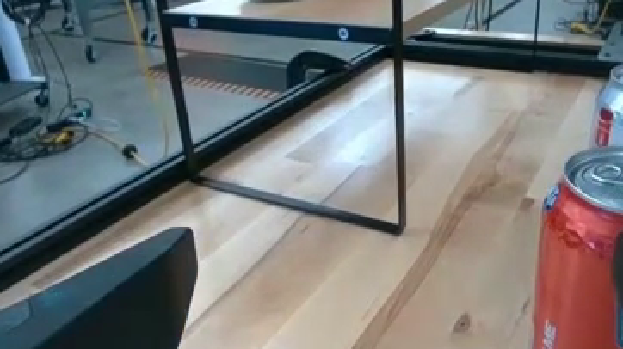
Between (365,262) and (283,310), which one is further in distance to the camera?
(365,262)

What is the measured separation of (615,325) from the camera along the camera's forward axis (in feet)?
0.633

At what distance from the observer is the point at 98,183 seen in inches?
96.85

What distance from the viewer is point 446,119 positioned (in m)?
0.573

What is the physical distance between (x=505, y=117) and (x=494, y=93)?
72mm

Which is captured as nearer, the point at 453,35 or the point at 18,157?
the point at 453,35

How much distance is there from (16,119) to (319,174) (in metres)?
3.179

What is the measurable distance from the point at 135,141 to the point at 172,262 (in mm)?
2857

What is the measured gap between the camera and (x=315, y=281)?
1.198 feet

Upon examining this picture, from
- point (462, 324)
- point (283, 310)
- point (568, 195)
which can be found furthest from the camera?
point (283, 310)

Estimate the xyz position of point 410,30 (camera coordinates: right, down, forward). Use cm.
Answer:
(6.5, -9.4, 35.6)

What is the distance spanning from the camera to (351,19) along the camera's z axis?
357mm

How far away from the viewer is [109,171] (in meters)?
2.556

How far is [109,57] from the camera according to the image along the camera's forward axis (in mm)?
4312

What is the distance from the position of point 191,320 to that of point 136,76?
3701 millimetres

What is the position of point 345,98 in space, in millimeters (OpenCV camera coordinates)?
(41, -89, 653)

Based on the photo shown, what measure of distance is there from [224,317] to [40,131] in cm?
307.6

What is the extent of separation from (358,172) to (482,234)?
136 mm

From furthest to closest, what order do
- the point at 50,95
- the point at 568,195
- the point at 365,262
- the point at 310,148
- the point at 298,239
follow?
1. the point at 50,95
2. the point at 310,148
3. the point at 298,239
4. the point at 365,262
5. the point at 568,195

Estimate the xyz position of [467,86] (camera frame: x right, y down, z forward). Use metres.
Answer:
(0.188, -0.106, 0.657)

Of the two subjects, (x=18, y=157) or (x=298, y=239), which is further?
(x=18, y=157)

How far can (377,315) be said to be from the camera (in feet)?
1.079

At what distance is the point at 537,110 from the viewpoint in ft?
1.882
